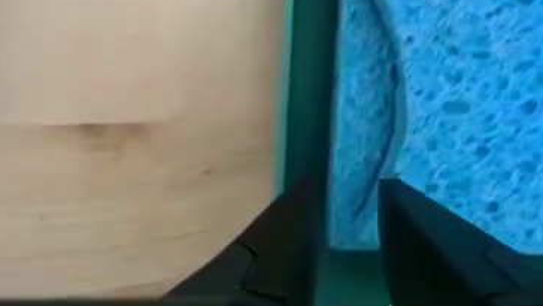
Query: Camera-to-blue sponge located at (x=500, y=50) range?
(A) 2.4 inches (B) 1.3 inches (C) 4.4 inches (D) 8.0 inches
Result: C
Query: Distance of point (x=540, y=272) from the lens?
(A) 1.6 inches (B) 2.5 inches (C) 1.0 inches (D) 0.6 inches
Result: B
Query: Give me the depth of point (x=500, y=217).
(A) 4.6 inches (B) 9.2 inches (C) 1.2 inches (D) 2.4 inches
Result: A
